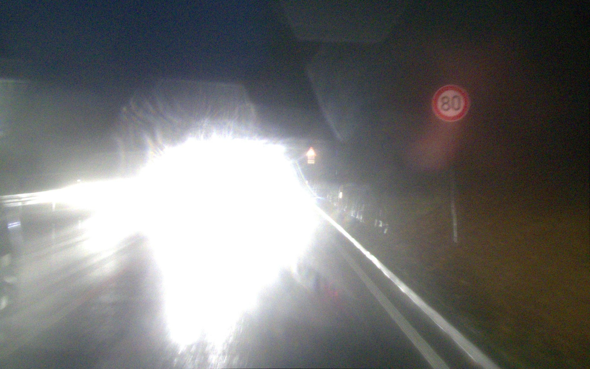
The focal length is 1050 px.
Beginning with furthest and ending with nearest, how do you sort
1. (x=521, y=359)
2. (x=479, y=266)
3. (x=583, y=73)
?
(x=583, y=73) > (x=479, y=266) > (x=521, y=359)

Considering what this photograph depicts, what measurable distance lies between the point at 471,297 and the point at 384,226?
39.4 ft

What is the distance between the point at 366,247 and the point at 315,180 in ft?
168

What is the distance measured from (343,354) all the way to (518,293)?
3.76m

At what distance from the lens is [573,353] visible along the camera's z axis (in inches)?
324

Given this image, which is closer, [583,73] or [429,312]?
[429,312]

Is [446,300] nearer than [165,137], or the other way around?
[446,300]

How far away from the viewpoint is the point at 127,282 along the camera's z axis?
47.3 ft

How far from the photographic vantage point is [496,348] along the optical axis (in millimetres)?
8566

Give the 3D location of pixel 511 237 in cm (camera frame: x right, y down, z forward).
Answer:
(328, 84, 1583)

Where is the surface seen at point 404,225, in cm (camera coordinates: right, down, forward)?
(227, 90, 2141)

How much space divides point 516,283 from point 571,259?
68 cm

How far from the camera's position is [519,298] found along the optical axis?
11390mm

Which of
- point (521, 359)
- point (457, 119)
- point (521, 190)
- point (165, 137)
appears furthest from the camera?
point (165, 137)

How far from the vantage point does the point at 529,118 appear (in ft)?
71.5

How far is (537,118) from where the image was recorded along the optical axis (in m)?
21.6

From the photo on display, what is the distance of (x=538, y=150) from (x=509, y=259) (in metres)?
7.49

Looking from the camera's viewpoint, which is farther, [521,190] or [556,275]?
[521,190]

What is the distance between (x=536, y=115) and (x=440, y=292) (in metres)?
10.1

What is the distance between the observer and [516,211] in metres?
17.3

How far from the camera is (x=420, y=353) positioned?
29.7 ft

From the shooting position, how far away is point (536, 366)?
773 cm

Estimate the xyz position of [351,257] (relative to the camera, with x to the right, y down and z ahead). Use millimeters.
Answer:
(1021, 1327, 18404)
